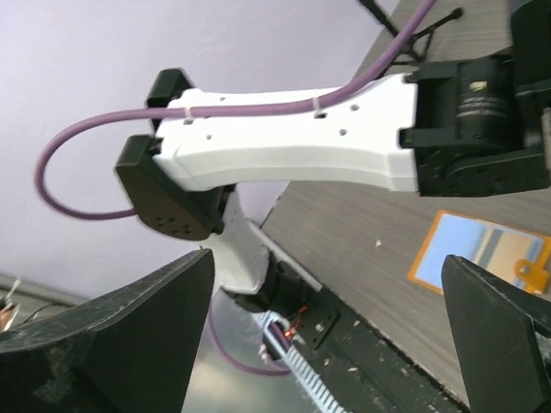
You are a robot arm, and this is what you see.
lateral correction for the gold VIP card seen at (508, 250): right
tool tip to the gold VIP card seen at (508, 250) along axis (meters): 0.18
